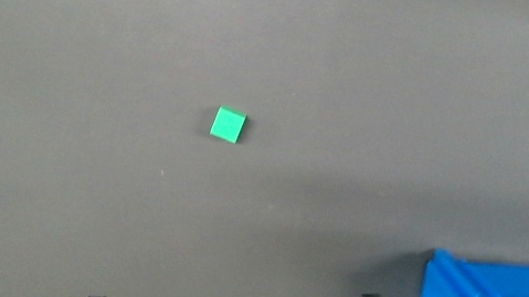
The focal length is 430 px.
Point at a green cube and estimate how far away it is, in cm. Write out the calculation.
Location: (229, 123)
Edges: (222, 138), (233, 110)
Size in pixels = √((233 - 222)² + (138 - 110)²) = 30 px
Real size ≈ 3.8 cm
Depth = focal length · real size / size in pixels = 430 · 3.8 / 30 = 54.5 cm
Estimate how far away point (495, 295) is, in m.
0.488
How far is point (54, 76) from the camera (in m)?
0.572
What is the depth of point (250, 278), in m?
0.639
